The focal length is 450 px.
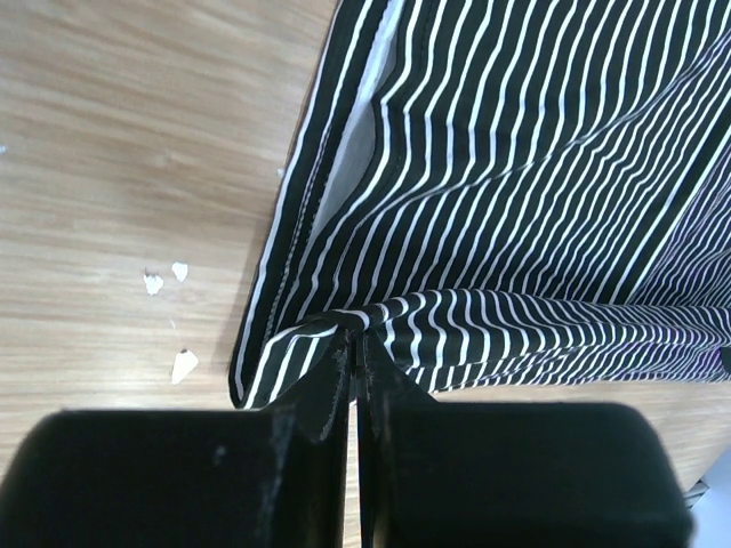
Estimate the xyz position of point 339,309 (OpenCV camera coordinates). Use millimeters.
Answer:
(-11, 14, 192)

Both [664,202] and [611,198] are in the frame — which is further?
[664,202]

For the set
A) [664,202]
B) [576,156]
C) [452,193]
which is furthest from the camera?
[664,202]

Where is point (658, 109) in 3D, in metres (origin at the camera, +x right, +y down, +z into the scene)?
(0.149, -0.086, 0.227)

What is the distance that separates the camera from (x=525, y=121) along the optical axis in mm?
192

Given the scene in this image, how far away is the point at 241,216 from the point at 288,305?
0.149 ft

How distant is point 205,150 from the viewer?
0.15 meters

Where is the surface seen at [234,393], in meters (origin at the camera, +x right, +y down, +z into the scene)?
(-0.059, 0.053, 0.202)

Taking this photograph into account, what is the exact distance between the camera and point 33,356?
157 millimetres

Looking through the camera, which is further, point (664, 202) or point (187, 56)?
point (664, 202)

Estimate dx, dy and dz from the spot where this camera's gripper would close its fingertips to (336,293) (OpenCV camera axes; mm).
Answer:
(-10, -11, 48)

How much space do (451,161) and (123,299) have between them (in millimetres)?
135

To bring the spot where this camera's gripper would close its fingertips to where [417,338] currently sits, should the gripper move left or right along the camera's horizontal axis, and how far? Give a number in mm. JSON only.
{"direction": "right", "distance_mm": 25}

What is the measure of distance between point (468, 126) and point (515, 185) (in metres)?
0.04

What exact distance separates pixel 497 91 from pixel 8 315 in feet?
0.64

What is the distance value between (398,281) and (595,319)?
13.3cm

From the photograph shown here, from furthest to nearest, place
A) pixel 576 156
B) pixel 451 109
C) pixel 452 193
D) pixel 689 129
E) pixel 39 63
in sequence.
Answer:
pixel 689 129 > pixel 576 156 > pixel 452 193 > pixel 451 109 > pixel 39 63

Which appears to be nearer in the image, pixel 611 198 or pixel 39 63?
pixel 39 63

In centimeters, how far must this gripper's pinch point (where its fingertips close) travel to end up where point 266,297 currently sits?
5.2

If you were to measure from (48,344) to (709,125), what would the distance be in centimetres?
33.8

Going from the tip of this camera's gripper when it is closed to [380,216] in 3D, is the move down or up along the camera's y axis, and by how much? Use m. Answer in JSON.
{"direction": "up", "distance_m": 0.043}

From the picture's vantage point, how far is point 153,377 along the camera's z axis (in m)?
0.18

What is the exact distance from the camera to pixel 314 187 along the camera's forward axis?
169mm

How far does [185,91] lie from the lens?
136mm

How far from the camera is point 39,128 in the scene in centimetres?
12.5

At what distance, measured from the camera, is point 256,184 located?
160 mm

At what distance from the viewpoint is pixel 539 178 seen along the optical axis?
0.22 meters
